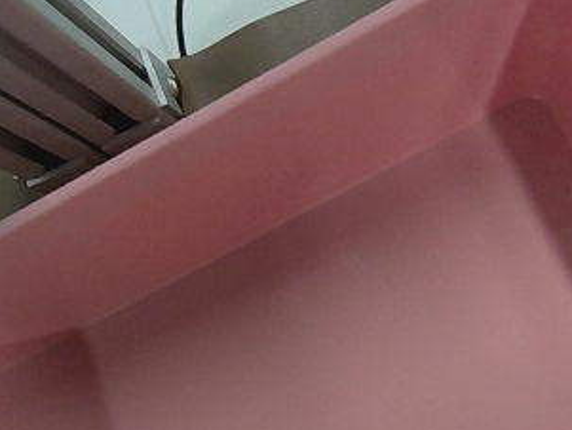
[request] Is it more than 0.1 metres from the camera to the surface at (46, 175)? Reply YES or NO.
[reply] YES.
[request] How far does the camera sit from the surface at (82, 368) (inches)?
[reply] 13.9 inches.
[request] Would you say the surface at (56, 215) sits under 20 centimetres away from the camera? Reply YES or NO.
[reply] NO.
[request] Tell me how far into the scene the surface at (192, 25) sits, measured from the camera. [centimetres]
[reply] 49.3 centimetres.
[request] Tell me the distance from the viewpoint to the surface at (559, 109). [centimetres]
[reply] 31.7 centimetres.
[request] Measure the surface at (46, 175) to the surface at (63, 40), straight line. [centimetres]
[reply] 8.9 centimetres.
